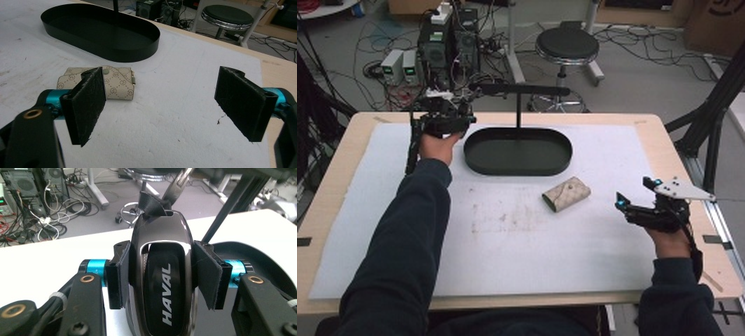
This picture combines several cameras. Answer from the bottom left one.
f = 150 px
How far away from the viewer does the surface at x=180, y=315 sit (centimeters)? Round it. 9 cm.
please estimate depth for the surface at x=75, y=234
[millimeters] 1129 mm.
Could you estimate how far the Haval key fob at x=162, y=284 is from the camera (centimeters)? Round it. 9 cm.
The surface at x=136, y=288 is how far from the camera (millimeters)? 93 mm.
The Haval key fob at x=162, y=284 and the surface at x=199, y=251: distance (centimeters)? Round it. 3 cm.
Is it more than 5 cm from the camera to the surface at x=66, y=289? Yes.
